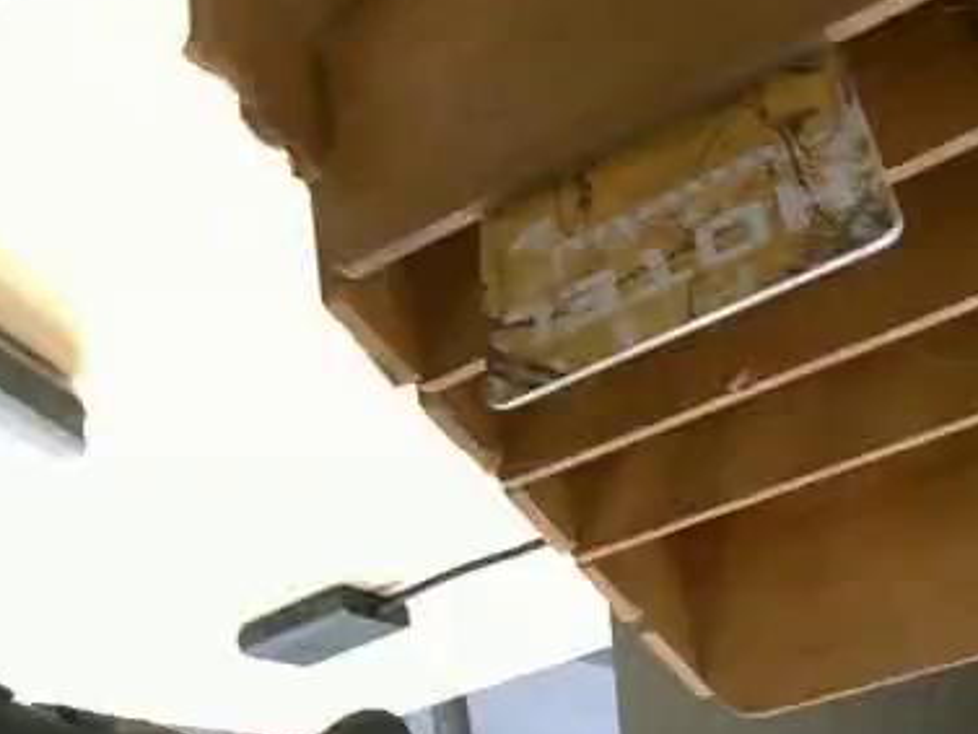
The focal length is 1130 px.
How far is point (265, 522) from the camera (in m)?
0.446
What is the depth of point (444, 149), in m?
0.170
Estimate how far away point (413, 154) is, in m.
0.173
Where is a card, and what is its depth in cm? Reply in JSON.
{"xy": [693, 226], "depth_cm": 14.1}
